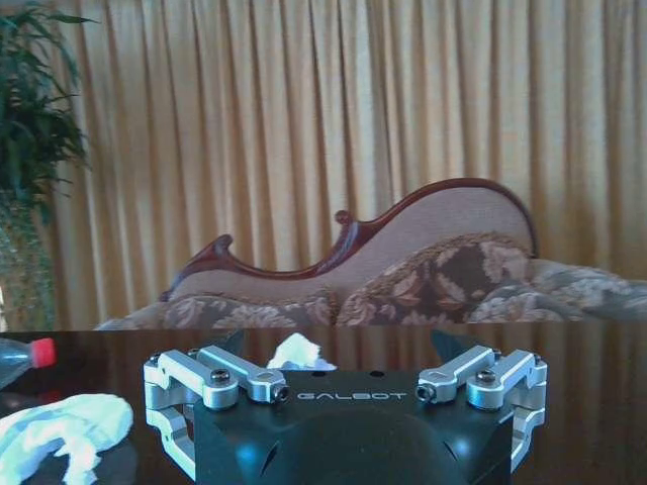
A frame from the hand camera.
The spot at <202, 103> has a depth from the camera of 2.32m.
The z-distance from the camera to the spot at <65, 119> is 1.87m.
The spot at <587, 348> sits 0.45m from the camera.
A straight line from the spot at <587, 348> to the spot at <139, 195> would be 2.47m long.
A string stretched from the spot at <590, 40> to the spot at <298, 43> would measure 1.52m.
